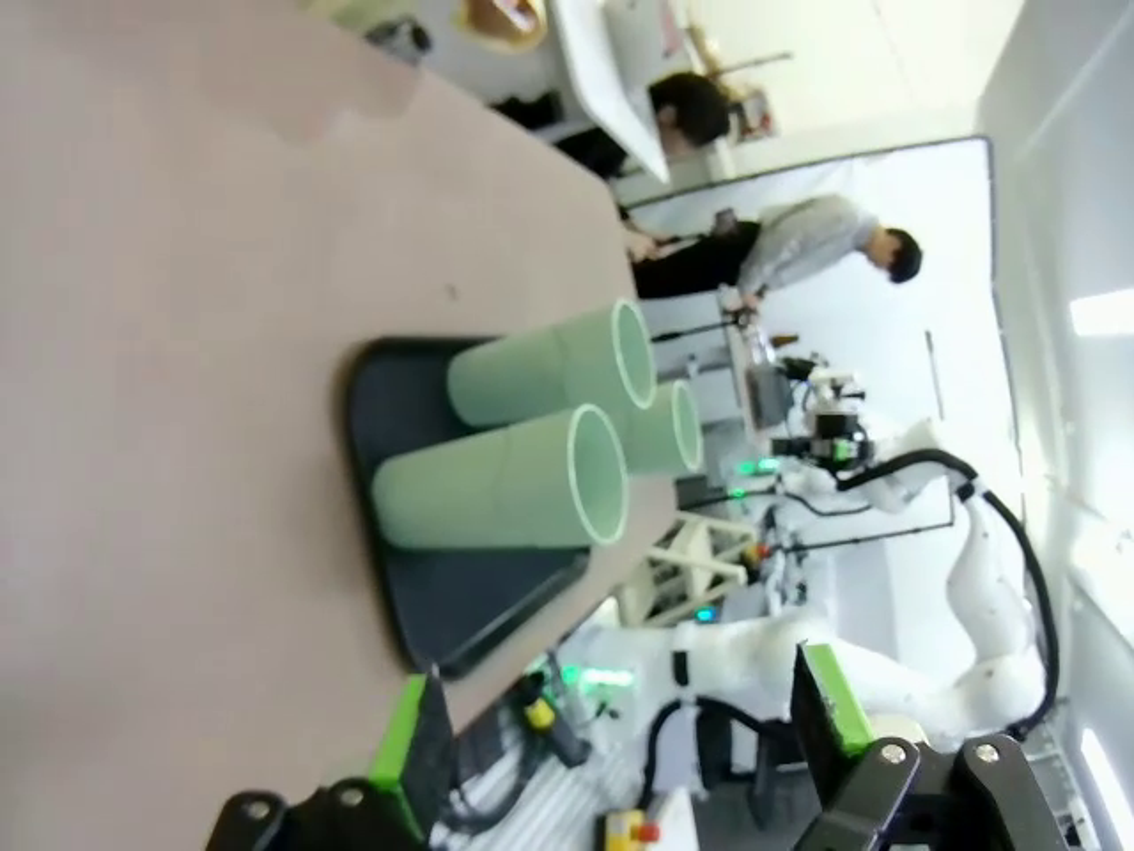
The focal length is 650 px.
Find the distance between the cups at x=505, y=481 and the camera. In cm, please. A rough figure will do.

38 cm.

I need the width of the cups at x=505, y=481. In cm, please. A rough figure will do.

8 cm.

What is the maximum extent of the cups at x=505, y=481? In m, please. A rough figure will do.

0.17 m.

